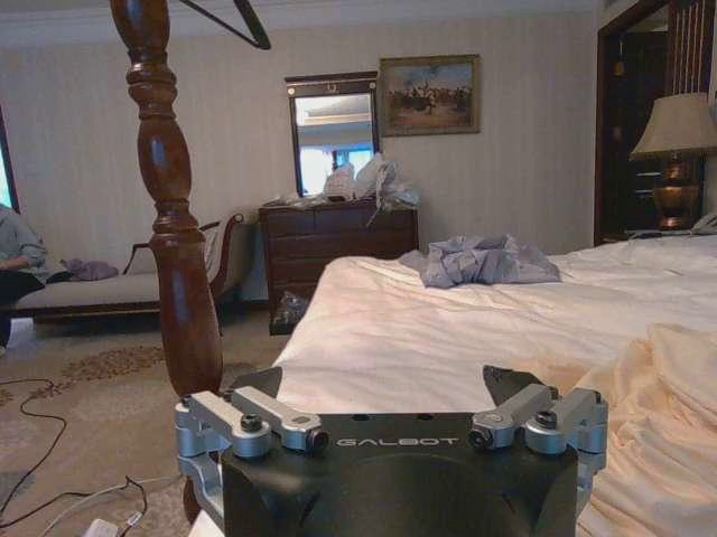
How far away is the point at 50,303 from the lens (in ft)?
10.089

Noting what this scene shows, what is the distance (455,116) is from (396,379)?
341.5 centimetres

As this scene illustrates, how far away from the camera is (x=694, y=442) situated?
0.332 meters

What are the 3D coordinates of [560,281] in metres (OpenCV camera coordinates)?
(0.563, 0.020, 1.240)

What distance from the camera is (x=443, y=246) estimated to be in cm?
143.3

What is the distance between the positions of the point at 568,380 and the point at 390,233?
9.092 feet

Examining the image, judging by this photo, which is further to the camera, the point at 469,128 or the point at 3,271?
the point at 469,128

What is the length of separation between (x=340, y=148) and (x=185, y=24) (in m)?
1.555

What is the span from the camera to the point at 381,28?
137.89 inches

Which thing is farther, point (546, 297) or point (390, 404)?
point (546, 297)

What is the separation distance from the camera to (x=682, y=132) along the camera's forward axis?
227.9cm

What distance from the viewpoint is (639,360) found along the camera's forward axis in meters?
0.463

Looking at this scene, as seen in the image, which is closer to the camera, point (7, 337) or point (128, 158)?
point (7, 337)

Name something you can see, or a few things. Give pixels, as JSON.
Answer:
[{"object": "hanger", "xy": [249, 25]}]

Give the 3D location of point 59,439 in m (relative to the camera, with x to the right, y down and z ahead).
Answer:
(-1.227, 0.674, 1.784)

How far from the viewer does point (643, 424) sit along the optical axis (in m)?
0.351

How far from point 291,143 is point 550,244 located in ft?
7.717

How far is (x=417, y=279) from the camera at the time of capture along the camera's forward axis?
4.491ft
